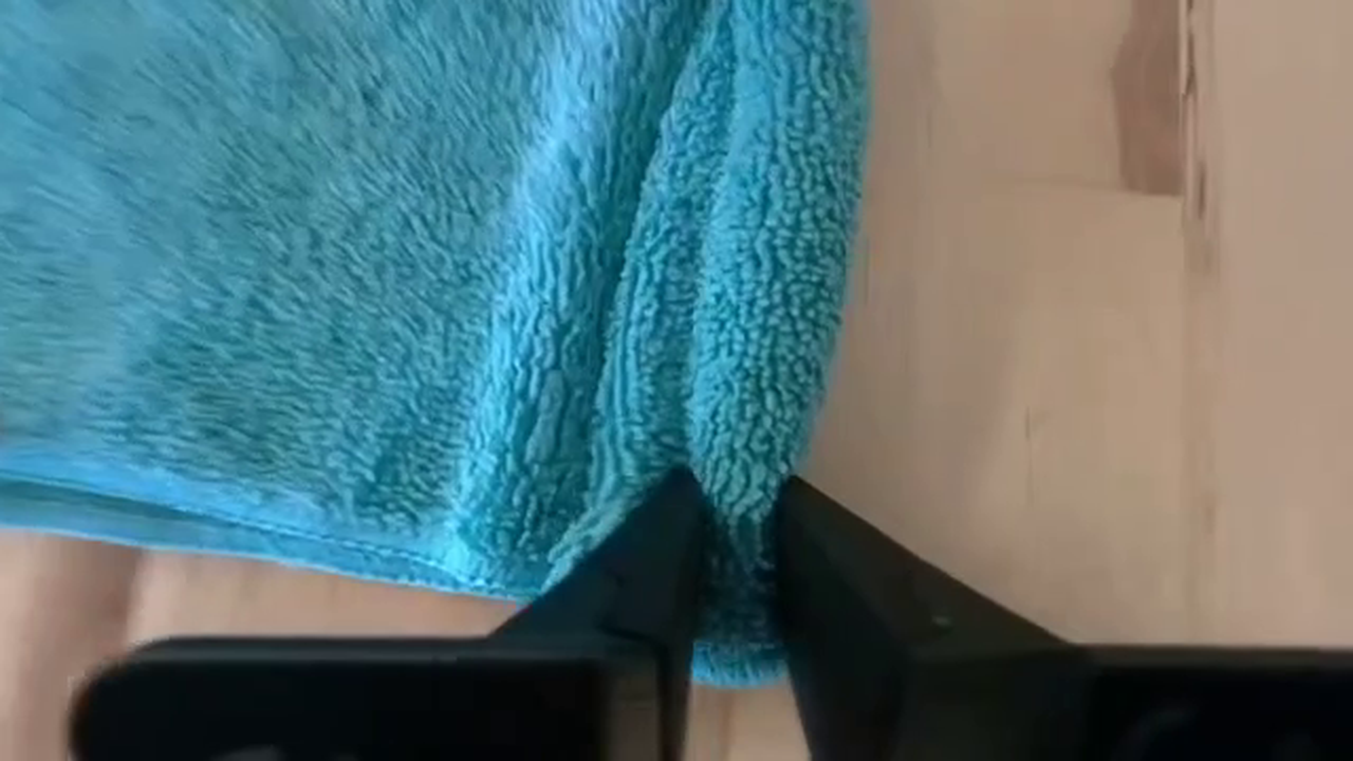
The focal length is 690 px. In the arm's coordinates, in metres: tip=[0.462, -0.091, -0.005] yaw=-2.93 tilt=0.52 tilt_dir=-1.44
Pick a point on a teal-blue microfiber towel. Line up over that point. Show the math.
Teal-blue microfiber towel: at (425, 239)
Spot straight below the gripper: (744, 505)
Gap right in the image ≈ -0.052 m
Gap up in the image ≈ 0.043 m
Image right, in the arm's axes = (cos(yaw), sin(yaw)) = (cos(-2.93), sin(-2.93)) = (-0.978, -0.210)
Image up, in the arm's axes = (-sin(yaw), cos(yaw)) = (0.210, -0.978)
Move = gap right × image right + gap up × image up = -0.052 × (-0.978, -0.210) + 0.043 × (0.210, -0.978) = (0.060, -0.031) m
Goal = tip + move = (0.462, -0.091) + (0.060, -0.031) = (0.522, -0.122) m
Distance to move = √(0.060² + (-0.031)²) = 0.068 m
Already lined up (within 0.02 m)? 0.068 ≥ 0.02, so no
